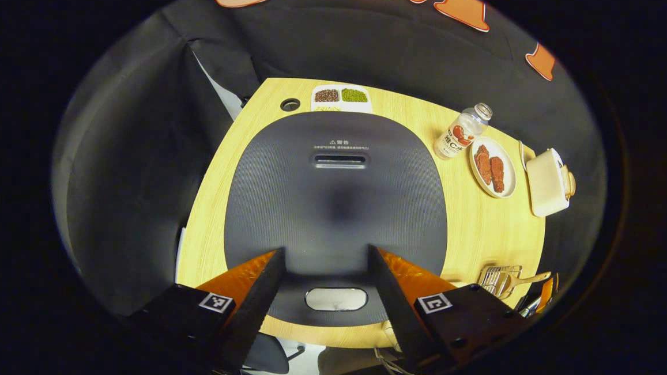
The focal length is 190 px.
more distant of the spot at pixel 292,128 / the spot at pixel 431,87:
the spot at pixel 431,87
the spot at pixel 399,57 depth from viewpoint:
41 cm
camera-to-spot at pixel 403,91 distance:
52 cm
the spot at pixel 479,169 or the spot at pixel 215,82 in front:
the spot at pixel 479,169
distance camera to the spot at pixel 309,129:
21 cm
